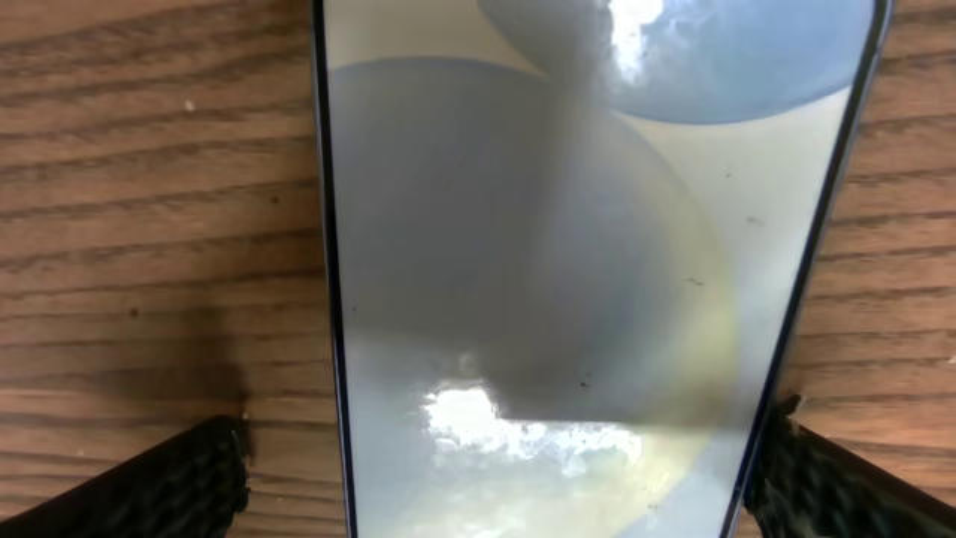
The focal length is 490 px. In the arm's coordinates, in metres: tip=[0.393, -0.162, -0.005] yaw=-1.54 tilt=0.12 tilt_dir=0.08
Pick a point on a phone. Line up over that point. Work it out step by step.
Phone: at (508, 464)
Spot straight below the gripper: (474, 441)
Error right in the image ≈ 0.007 m
Error up in the image ≈ -0.004 m
Image right, in the arm's axes = (cos(yaw), sin(yaw)) = (cos(-1.54), sin(-1.54)) = (0.031, -1.000)
Image up, in the arm's axes = (-sin(yaw), cos(yaw)) = (1.000, 0.031)
Move = error right × image right + error up × image up = 0.007 × (0.031, -1.000) + (-0.004) × (1.000, 0.031) = (-0.004, -0.007) m
Target = tip + move = (0.393, -0.162) + (-0.004, -0.007) = (0.389, -0.169) m
Length of the move = √((-0.004)² + (-0.007)²) = 0.008 m
Lined up before the move (within 0.02 m)? 0.008 < 0.02, so yes
